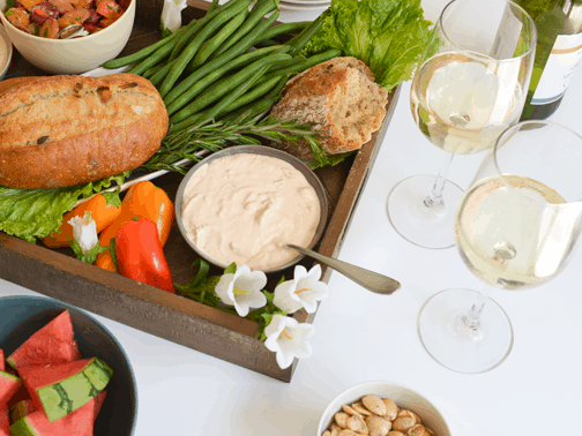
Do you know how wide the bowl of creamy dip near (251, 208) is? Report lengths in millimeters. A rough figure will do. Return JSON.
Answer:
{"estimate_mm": 108}
